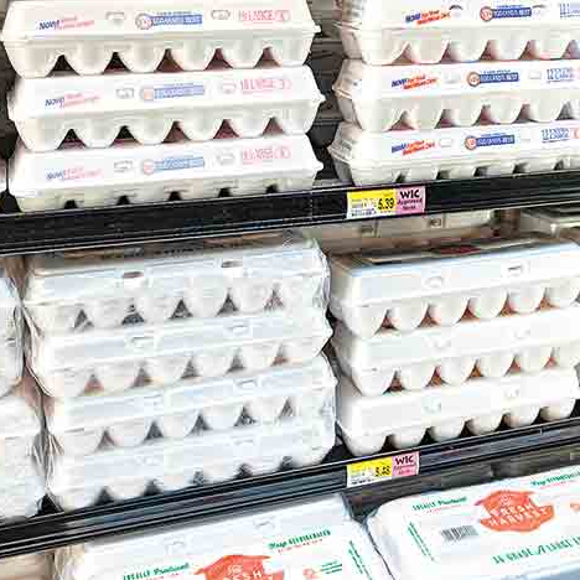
Length of the straight line joining the stack of egg cartons at pixel (160, 94) and the white foam egg carton at pixel (153, 31) in cm? Format: JSON

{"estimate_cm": 5.8}

